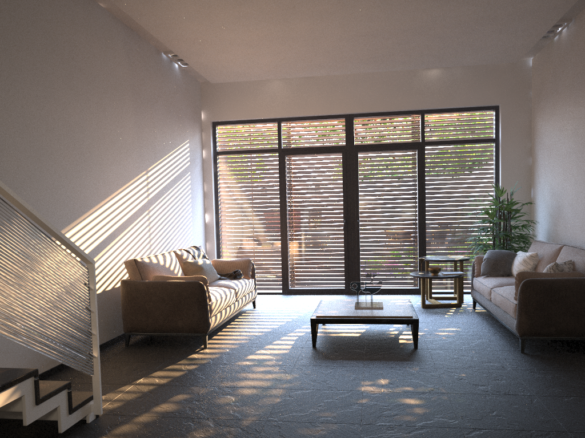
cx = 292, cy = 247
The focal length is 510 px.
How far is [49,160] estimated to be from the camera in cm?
437

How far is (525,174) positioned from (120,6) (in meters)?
6.00

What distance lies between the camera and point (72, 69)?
472cm

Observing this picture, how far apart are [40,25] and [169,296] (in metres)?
2.66

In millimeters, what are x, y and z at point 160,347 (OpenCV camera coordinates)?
(-1352, 1033, 5172)

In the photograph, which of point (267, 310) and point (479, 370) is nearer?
point (479, 370)

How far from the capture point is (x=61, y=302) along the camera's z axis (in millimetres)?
2929

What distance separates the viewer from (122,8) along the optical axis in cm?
504

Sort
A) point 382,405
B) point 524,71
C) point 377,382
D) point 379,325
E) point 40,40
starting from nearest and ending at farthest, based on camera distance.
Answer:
point 382,405 < point 377,382 < point 40,40 < point 379,325 < point 524,71

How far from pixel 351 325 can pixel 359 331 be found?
0.31 m

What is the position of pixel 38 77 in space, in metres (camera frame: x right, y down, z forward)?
(-2.13, -1.42, 4.23)

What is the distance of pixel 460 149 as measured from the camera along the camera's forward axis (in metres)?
7.93

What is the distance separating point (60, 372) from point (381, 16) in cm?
475

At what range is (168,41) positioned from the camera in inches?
237

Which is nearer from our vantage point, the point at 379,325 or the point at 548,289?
the point at 548,289

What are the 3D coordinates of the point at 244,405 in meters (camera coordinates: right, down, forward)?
(-0.34, 1.11, 3.53)

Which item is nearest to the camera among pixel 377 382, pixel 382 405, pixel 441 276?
pixel 382 405

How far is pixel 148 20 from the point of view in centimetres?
537

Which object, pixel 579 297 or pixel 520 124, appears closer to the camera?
pixel 579 297

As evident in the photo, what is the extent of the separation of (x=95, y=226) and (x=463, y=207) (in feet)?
18.1

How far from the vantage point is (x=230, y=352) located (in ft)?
16.1

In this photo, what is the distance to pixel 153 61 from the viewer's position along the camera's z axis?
6522 mm

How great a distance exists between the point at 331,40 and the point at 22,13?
11.2 feet
